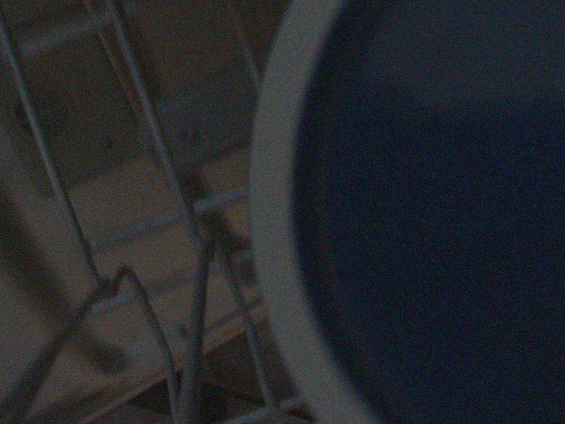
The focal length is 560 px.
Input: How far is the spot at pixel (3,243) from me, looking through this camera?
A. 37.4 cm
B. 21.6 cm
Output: A.
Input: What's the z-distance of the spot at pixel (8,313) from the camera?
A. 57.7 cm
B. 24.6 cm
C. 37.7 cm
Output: C.
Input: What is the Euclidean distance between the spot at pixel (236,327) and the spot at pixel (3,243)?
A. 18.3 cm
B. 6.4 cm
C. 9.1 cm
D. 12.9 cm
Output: A.
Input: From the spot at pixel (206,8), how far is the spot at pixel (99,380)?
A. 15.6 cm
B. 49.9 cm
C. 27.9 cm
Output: C.
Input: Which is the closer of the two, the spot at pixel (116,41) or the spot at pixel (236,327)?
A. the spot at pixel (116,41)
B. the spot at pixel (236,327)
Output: A.
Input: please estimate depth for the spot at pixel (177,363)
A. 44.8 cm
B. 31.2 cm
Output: A.
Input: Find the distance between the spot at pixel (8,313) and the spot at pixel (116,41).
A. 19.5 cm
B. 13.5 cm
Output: A.
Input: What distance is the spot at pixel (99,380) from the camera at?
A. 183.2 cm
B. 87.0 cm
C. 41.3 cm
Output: C.
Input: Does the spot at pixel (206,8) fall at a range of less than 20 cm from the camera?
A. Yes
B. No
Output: B.
